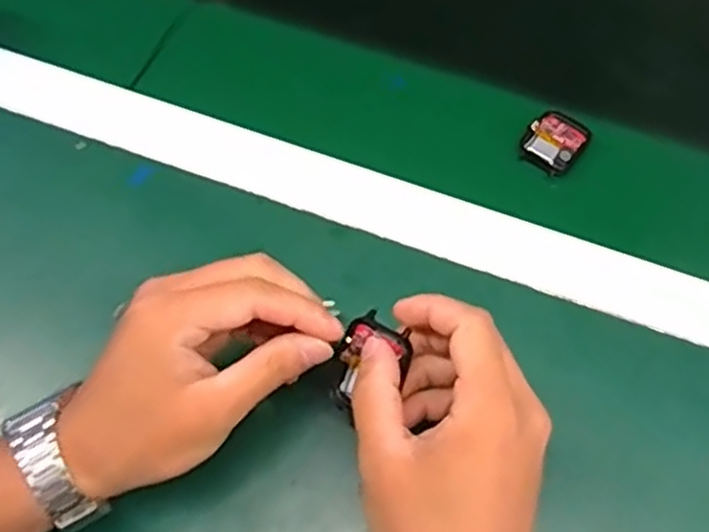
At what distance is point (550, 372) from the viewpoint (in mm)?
395

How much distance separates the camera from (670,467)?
35.8 cm

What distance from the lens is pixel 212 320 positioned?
1.074ft

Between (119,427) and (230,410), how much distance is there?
43 millimetres

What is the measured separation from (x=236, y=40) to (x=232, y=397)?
0.933 ft

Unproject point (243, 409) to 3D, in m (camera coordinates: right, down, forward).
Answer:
(-0.044, 0.060, 0.342)

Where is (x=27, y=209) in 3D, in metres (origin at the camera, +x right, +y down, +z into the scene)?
(-0.184, -0.038, 0.464)

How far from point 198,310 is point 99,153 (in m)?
0.200

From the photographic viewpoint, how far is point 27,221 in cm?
46.1

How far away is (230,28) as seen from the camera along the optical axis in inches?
20.36

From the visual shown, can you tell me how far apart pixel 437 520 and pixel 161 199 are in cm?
26.5

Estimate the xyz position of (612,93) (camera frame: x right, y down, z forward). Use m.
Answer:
(0.347, -0.232, 0.903)

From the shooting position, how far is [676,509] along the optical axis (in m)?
0.349

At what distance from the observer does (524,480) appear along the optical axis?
11.75 inches

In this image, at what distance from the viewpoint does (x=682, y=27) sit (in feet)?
2.652

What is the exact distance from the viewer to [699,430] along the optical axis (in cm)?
36.6
